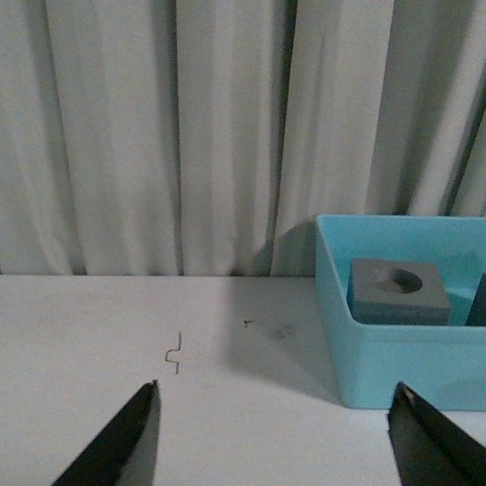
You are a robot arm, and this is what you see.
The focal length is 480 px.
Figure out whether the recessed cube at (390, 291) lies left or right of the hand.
right
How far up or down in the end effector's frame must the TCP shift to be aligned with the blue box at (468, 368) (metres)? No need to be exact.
down by 0.20
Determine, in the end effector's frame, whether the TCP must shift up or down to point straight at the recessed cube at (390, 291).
down
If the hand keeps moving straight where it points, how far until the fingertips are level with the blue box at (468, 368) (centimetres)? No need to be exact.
24
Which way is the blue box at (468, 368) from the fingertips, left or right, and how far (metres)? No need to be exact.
right by 0.21
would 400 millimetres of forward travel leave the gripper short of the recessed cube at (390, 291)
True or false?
false
